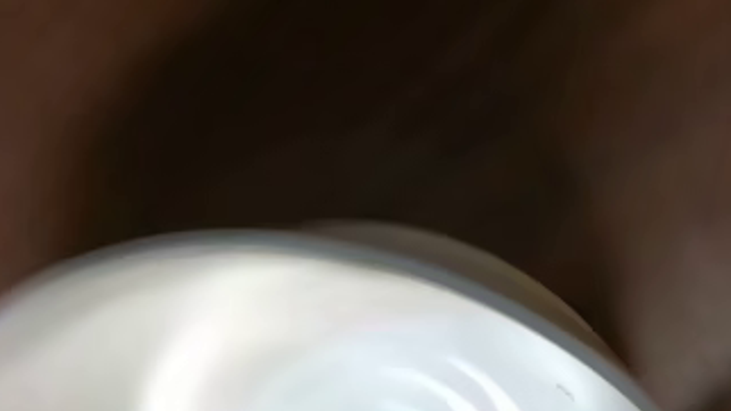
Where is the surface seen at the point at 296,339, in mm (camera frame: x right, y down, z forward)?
(-12, 24, 132)

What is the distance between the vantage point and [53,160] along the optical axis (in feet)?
0.460

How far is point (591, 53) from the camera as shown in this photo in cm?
11.1

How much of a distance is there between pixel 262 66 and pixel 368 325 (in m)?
0.047

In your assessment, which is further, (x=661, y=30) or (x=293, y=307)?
(x=293, y=307)

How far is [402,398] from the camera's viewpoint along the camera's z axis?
13.0cm

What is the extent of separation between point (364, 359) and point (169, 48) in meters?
0.063

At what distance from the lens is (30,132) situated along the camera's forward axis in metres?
0.140

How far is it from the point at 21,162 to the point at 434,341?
0.271ft

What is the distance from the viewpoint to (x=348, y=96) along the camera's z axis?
123mm

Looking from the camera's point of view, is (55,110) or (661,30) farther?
(55,110)

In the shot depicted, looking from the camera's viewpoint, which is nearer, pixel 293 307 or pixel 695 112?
pixel 695 112

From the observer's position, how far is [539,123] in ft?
0.379

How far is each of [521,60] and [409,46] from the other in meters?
0.018

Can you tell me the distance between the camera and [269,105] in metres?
0.127

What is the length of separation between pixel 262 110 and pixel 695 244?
7.5 centimetres

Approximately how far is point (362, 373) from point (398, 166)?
0.123ft

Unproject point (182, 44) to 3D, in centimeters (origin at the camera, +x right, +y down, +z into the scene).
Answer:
(-3.0, -2.7, 12.8)

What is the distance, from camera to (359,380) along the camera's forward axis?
13.1cm

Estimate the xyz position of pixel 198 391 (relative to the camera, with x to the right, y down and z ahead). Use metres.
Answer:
(-0.031, 0.035, 0.141)

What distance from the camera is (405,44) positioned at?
11.8 cm
